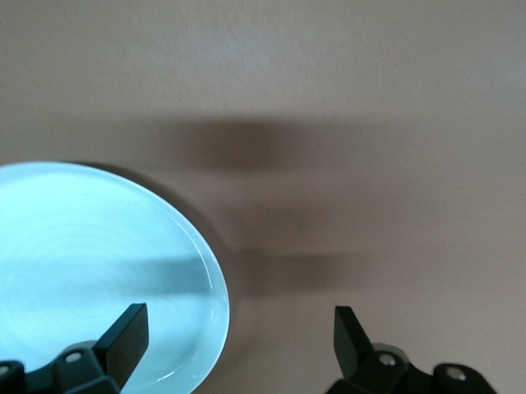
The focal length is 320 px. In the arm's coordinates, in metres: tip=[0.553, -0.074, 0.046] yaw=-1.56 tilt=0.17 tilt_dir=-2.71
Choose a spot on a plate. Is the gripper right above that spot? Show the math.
Plate: pixel (94, 245)
Where the gripper would land: (242, 263)
Error right in the image ≈ -0.094 m
Error up in the image ≈ 0.019 m
Image right, in the arm's axes = (cos(yaw), sin(yaw)) = (cos(-1.56), sin(-1.56)) = (0.011, -1.000)
Image up, in the arm's axes = (-sin(yaw), cos(yaw)) = (1.000, 0.011)
Move = error right × image right + error up × image up = -0.094 × (0.011, -1.000) + 0.019 × (1.000, 0.011) = (0.018, 0.094) m
Goal = tip + move = (0.553, -0.074) + (0.018, 0.094) = (0.571, 0.020) m
Distance to move = √(0.018² + 0.094²) = 0.096 m
Lined up (within 0.02 m)? 0.096 ≥ 0.02, so no
